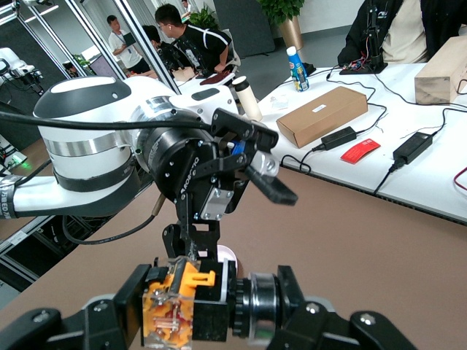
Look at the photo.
[request] Estimate depth: the box at (341,105). Use centimeters. Roughly is fine.
[reply] 103 cm.
[request] What is the true length of the box at (341,105), not its size in pixels, in centimeters? Roughly is fine.
[reply] 31 cm.
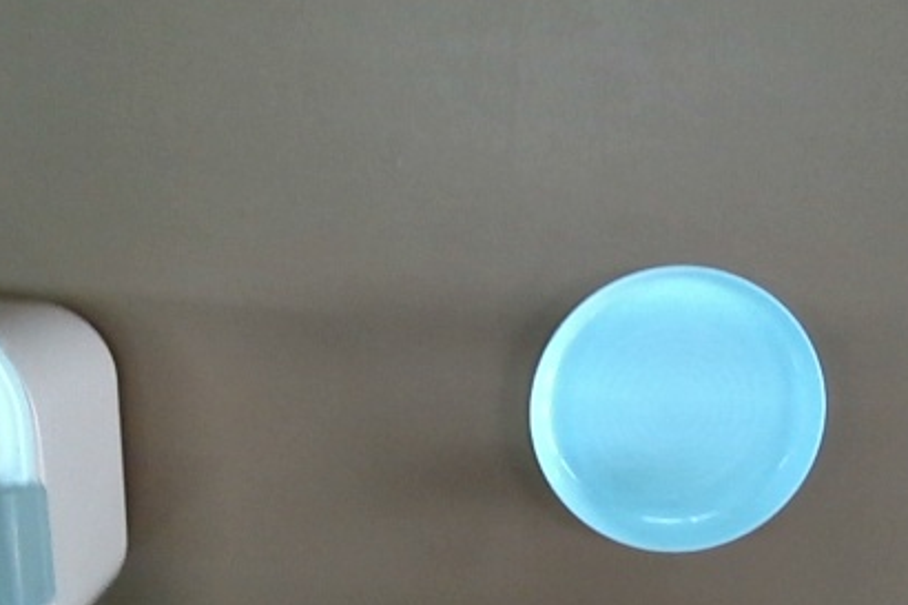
[request] Estimate depth: the light blue saucer at (678,384). Use centimeters. Roughly is fine.
[reply] 55 cm.
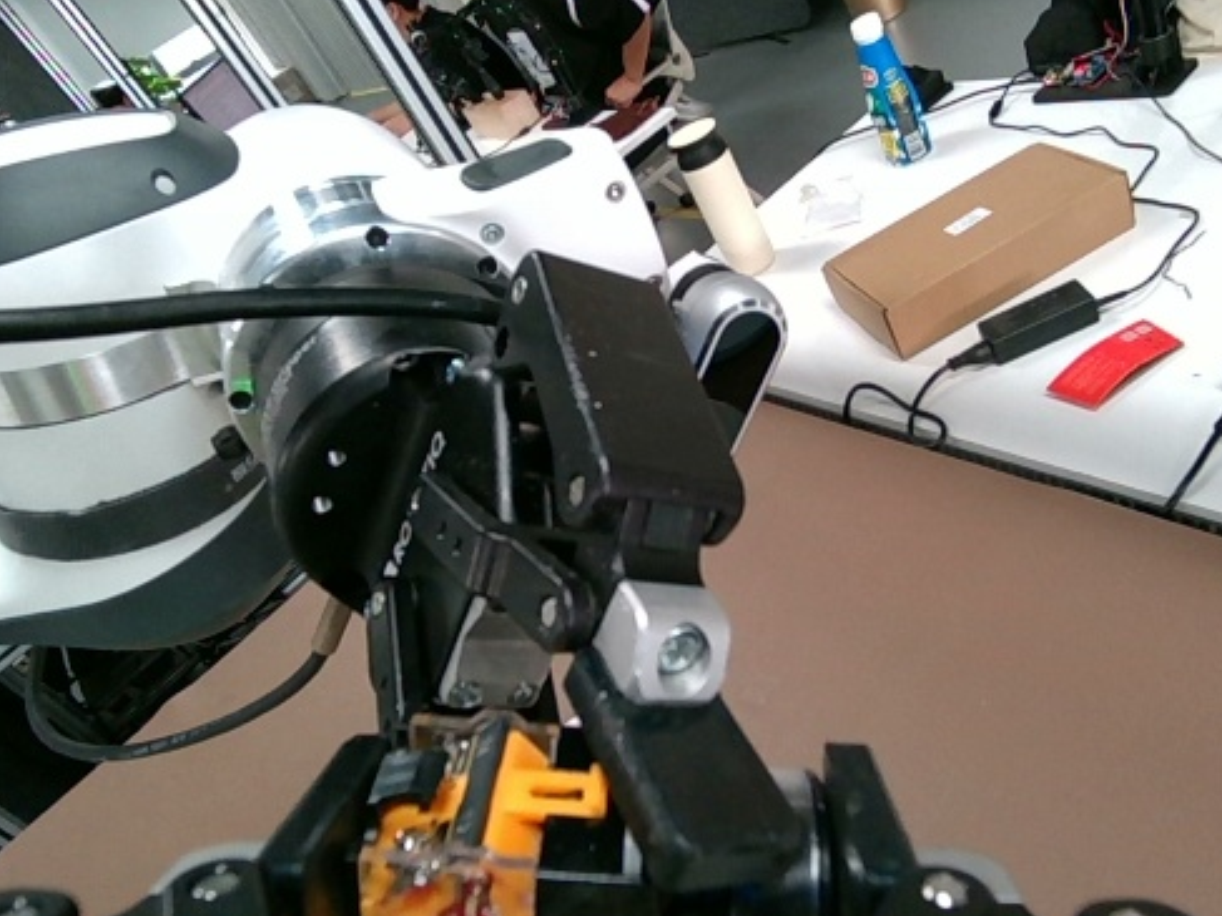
[request] Estimate depth: the box at (992,237). Use centimeters. Roughly is fine.
[reply] 104 cm.
